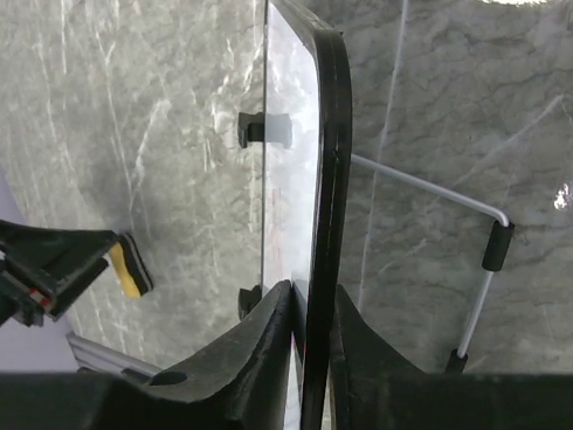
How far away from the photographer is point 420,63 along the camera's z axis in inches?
9.21

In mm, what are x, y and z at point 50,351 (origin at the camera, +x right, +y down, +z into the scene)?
(-399, 232, 801)

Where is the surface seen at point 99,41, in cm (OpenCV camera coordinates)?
(-16.3, -15.2, 42.5)

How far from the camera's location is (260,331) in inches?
3.92

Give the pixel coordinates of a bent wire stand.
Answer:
[501,247]

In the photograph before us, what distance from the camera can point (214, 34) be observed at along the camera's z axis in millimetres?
327

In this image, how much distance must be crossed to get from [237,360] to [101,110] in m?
0.437

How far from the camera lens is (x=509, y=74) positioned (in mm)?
207

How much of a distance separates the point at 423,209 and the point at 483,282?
0.175ft

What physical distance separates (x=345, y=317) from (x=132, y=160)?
0.396 m

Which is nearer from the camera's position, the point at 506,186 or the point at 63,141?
the point at 506,186

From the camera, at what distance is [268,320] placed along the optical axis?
0.106m

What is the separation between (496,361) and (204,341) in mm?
322

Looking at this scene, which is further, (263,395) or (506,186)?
(506,186)

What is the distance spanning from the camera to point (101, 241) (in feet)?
1.496

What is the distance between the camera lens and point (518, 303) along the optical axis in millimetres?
240

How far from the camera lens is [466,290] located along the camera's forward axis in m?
0.260

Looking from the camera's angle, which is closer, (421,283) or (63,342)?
(421,283)
